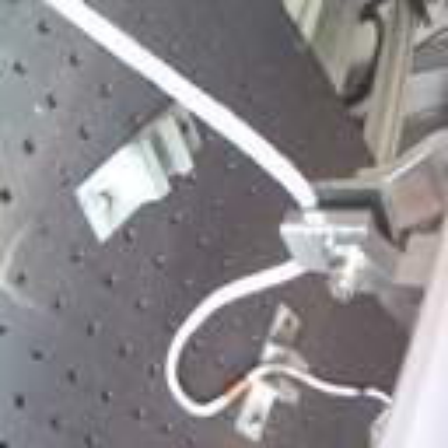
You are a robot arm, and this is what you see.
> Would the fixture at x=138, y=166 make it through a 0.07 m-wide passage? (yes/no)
yes
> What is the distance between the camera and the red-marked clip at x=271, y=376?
29.9 cm
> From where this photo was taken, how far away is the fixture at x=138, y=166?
21.5 cm
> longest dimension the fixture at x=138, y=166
8.6 cm
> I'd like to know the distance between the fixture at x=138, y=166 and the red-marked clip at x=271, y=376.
17.2 cm
